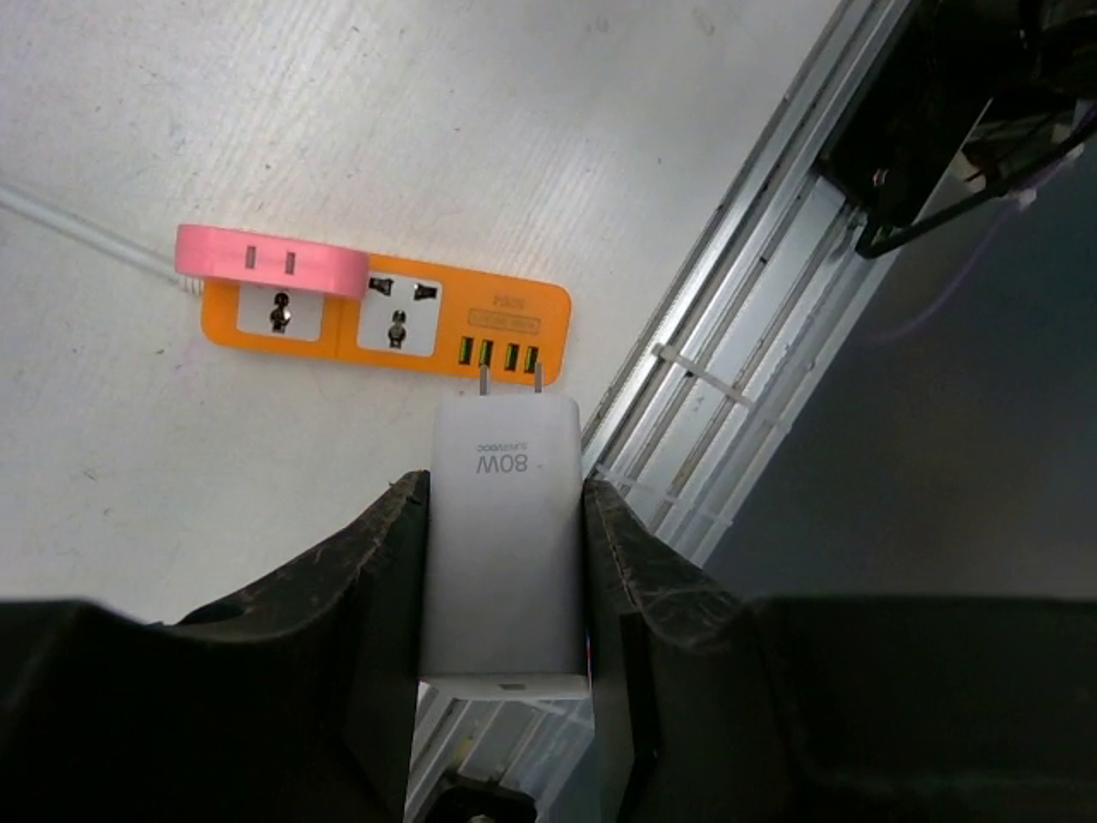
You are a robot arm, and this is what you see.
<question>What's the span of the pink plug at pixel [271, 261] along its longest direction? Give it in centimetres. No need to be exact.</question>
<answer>roughly 6 centimetres</answer>
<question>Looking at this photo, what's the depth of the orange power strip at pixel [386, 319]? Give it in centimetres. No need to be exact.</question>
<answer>roughly 30 centimetres</answer>
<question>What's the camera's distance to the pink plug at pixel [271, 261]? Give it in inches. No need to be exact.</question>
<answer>roughly 9 inches</answer>
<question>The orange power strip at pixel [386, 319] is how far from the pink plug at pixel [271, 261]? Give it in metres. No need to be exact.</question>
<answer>roughly 0.07 metres</answer>
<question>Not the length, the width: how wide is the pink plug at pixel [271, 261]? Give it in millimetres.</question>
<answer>roughly 16 millimetres</answer>
